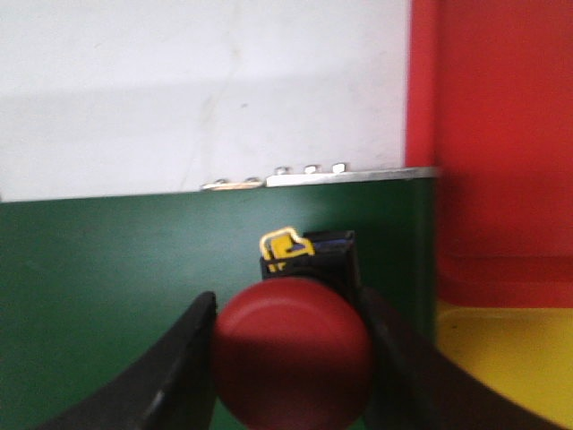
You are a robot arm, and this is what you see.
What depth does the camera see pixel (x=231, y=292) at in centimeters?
Depth: 21.0 cm.
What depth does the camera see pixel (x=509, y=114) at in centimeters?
Depth: 25.7 cm.
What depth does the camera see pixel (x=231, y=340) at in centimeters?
Depth: 9.2 cm.
